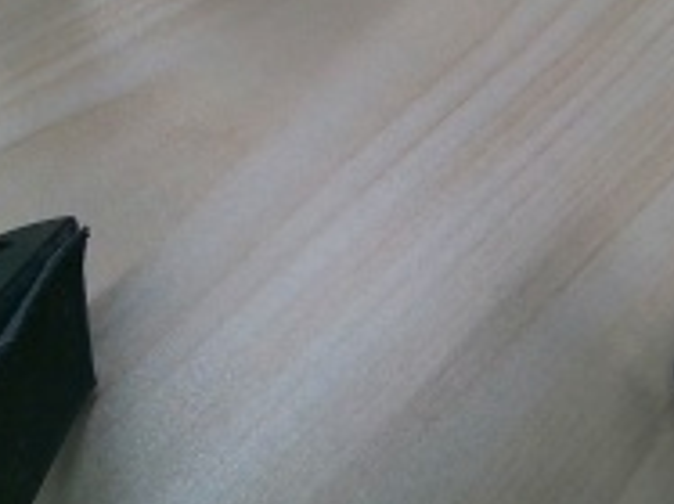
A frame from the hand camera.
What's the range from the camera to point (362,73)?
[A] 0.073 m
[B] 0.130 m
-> B
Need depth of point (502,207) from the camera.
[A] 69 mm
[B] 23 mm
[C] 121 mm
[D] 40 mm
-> C
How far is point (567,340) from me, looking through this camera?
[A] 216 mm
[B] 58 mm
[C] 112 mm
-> C
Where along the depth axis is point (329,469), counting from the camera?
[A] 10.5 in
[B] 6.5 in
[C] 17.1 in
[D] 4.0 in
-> D
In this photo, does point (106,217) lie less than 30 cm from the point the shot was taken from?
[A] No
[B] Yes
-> B
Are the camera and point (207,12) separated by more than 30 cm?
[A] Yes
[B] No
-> B
